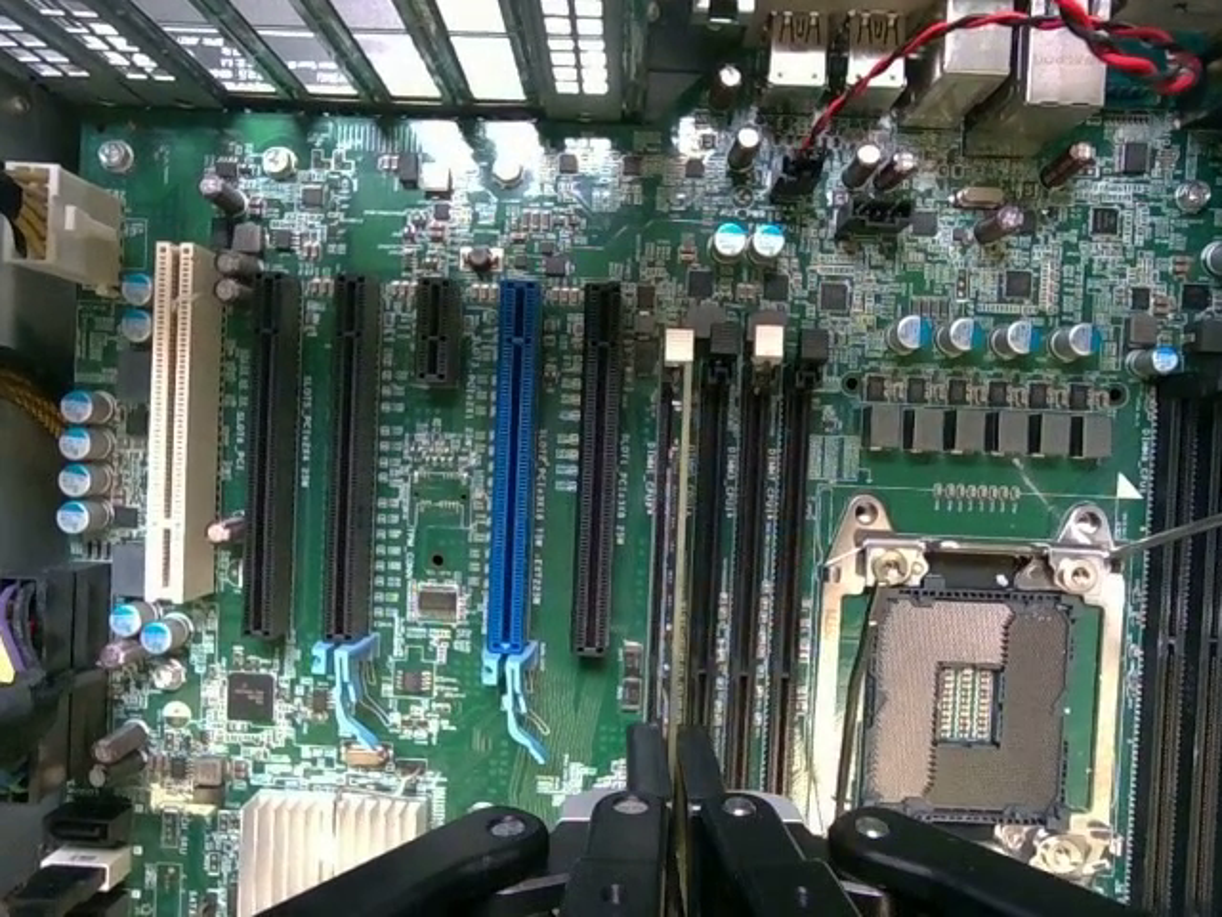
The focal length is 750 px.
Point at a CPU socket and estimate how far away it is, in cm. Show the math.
Pixel: (965, 707)
Edges: (813, 679), (1120, 694)
Apparent size = √((1120 − 813)² + (694 − 679)²) = 307 px
True size ≈ 7.8 cm
Distance from the camera = focal length × true size ÷ apparent size = 750 × 7.8 ÷ 307 = 19.1 cm
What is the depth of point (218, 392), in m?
0.19
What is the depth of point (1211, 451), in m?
0.18
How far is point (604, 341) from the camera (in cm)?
18.2
